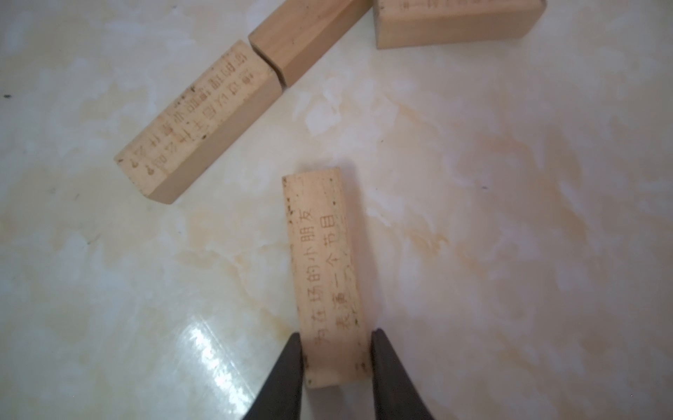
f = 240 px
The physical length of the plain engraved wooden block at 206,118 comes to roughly 7.5 cm.
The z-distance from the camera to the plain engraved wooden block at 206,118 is 10.4 cm.
